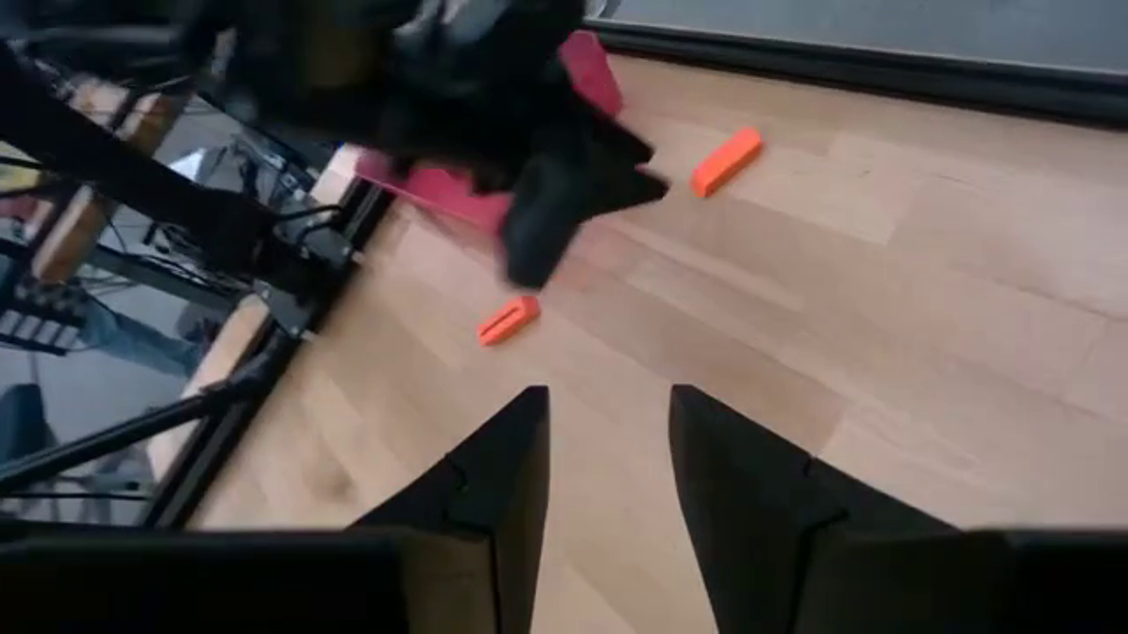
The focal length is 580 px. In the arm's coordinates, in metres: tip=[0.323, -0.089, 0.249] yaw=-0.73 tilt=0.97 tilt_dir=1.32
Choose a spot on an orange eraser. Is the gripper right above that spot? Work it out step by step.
Orange eraser: at (734, 155)
Where the gripper would land: (855, 530)
Gap right in the picture ≈ -0.027 m
Gap up in the picture ≈ 0.259 m
Picture right, in the arm's axes = (cos(yaw), sin(yaw)) = (cos(-0.73), sin(-0.73)) = (0.745, -0.667)
Picture up, in the arm's axes = (-sin(yaw), cos(yaw)) = (0.667, 0.745)
Move = gap right × picture right + gap up × picture up = -0.027 × (0.745, -0.667) + 0.259 × (0.667, 0.745) = (0.153, 0.211) m
New position = tip + move = (0.323, -0.089) + (0.153, 0.211) = (0.476, 0.122) m
Distance to move = √(0.153² + 0.211²) = 0.261 m
Lined up (within 0.02 m)? 0.261 ≥ 0.02, so no
